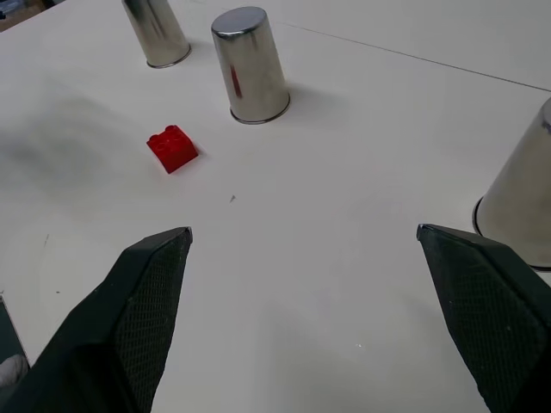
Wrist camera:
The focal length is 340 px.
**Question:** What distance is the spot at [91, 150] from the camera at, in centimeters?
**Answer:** 33.1 centimeters.

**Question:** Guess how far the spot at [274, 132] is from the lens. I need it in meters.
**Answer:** 0.298 meters.

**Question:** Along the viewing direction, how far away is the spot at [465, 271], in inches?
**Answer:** 3.1 inches.

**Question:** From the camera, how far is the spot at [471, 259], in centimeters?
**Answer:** 7.6 centimeters.

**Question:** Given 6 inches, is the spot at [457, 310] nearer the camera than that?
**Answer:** Yes.

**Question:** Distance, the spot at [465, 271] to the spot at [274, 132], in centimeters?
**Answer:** 23.8 centimeters.

